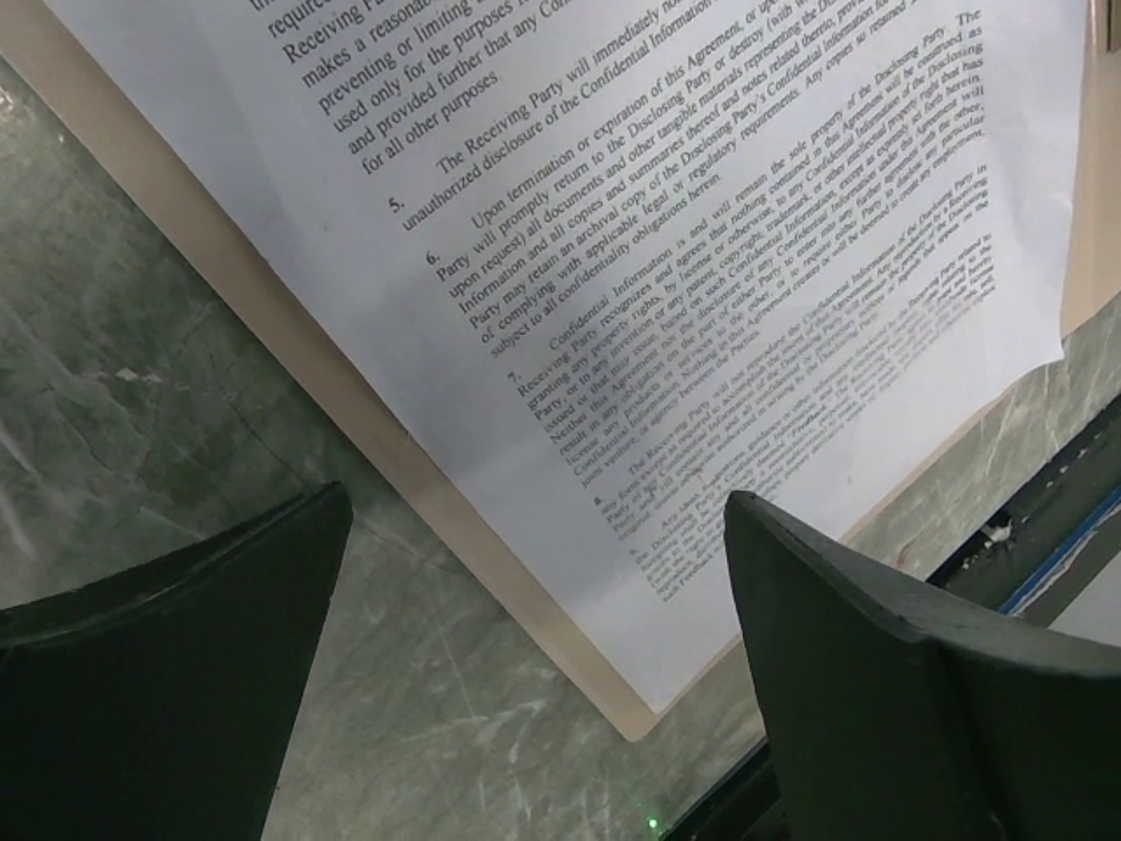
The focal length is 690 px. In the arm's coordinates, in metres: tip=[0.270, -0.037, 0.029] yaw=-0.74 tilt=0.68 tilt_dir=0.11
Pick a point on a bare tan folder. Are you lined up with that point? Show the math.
Bare tan folder: pixel (37, 44)
Going straight down, the gripper lands at: (488, 464)
Gap right in the picture ≈ -0.071 m
Gap up in the picture ≈ 0.087 m
Picture right, in the arm's axes = (cos(yaw), sin(yaw)) = (cos(-0.74), sin(-0.74)) = (0.738, -0.674)
Picture up, in the arm's axes = (-sin(yaw), cos(yaw)) = (0.674, 0.738)
Move = gap right × picture right + gap up × picture up = -0.071 × (0.738, -0.674) + 0.087 × (0.674, 0.738) = (0.006, 0.112) m
New position = tip + move = (0.270, -0.037) + (0.006, 0.112) = (0.276, 0.075) m
Distance to move = √(0.006² + 0.112²) = 0.112 m
Lined up (within 0.02 m)? 0.112 ≥ 0.02, so no
